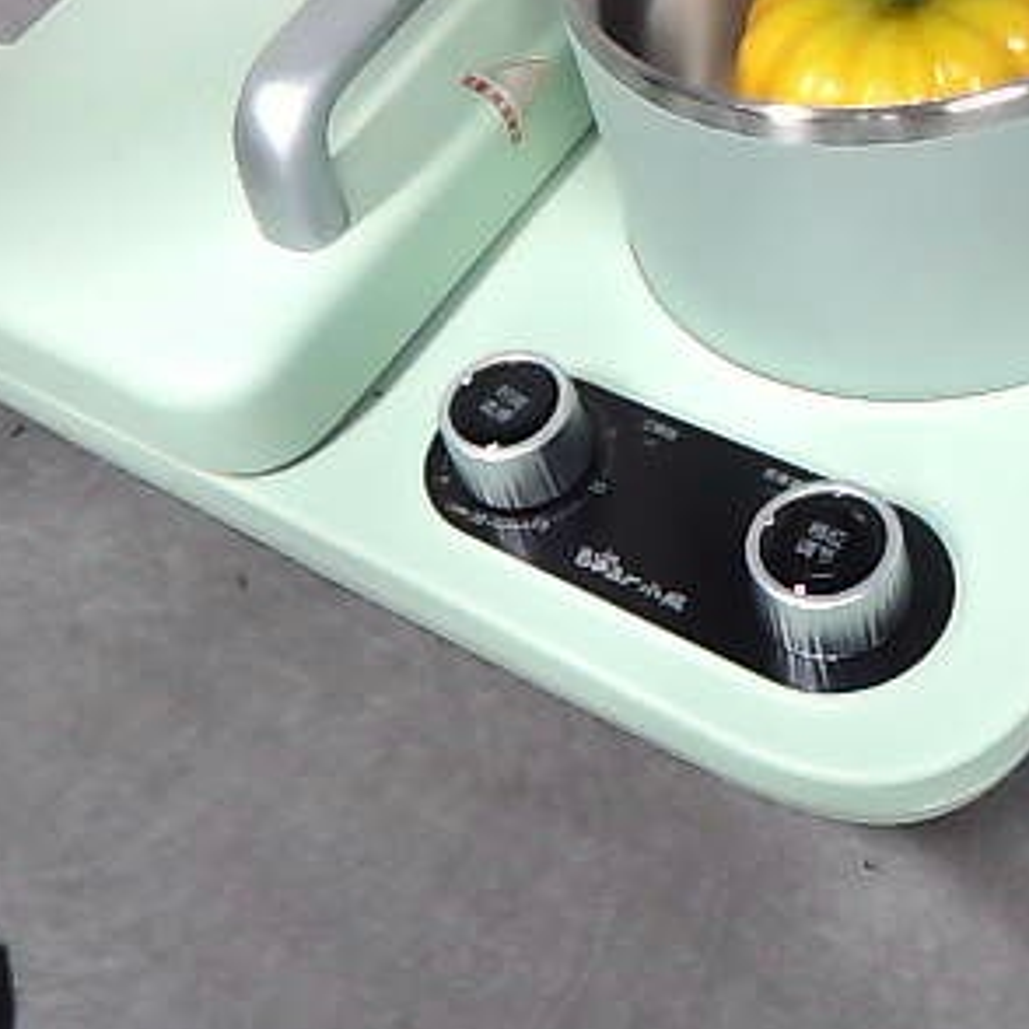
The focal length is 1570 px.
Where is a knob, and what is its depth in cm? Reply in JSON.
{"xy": [512, 425], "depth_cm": 36.4}
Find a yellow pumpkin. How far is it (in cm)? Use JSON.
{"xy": [925, 12], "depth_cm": 35.5}
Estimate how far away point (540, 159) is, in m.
0.42
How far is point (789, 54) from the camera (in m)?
0.36
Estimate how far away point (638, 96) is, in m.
0.33
